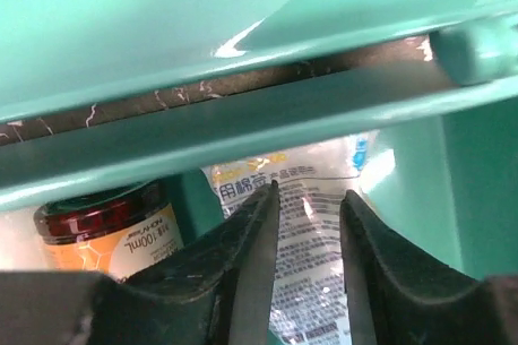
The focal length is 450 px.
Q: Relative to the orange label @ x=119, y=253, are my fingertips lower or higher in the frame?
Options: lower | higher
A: higher
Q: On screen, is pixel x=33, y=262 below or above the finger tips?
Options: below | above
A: below
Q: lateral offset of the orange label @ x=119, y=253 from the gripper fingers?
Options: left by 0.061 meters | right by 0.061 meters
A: left by 0.061 meters
